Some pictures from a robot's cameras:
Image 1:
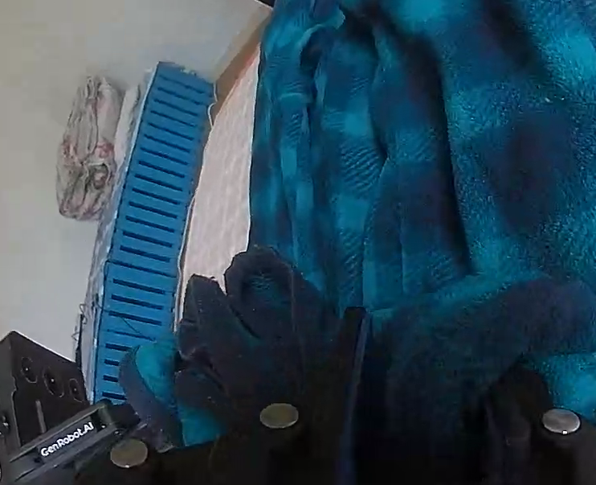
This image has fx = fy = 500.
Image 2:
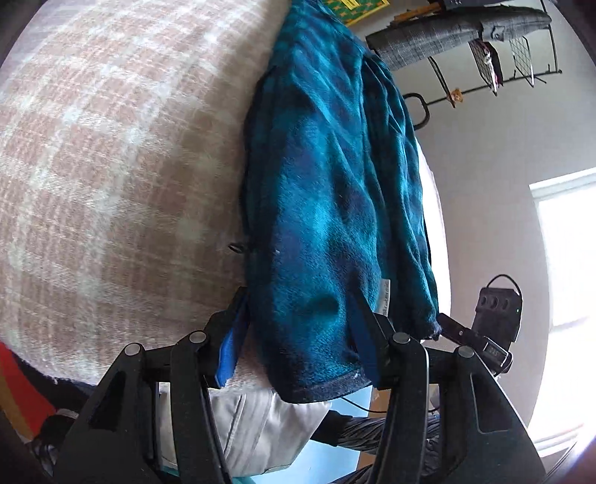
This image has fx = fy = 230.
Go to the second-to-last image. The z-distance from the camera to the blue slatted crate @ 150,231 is 1820 millimeters.
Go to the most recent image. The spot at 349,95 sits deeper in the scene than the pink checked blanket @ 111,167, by 115 millimeters.
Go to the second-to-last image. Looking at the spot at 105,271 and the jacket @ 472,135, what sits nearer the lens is the jacket @ 472,135.
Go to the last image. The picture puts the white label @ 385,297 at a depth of 153 millimeters.
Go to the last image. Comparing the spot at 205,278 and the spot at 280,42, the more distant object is the spot at 280,42.
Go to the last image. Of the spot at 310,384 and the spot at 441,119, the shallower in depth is the spot at 310,384.
